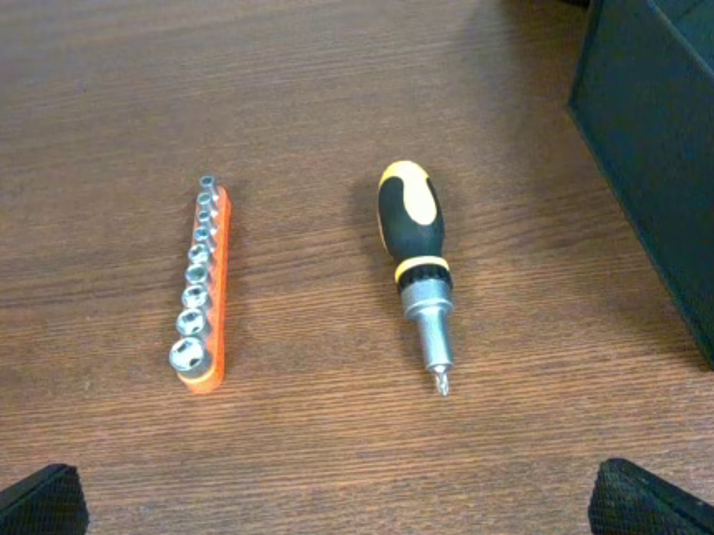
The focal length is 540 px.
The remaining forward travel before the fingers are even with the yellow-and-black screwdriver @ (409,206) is 17.1 centimeters.
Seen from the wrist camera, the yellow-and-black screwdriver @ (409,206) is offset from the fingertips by 3.2 centimeters to the right.
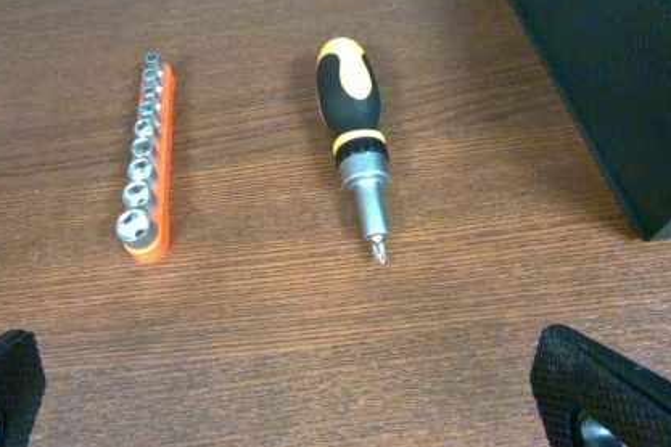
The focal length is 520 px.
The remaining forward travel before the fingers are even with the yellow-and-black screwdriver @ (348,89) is 16.8 centimeters.
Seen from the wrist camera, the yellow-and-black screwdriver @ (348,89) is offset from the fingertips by 2.8 centimeters to the right.
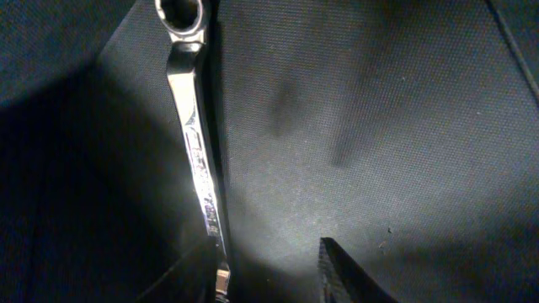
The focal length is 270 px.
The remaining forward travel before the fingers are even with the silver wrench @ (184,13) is 3.5 centimeters.
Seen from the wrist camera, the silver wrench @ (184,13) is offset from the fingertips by 2.9 centimeters to the left.
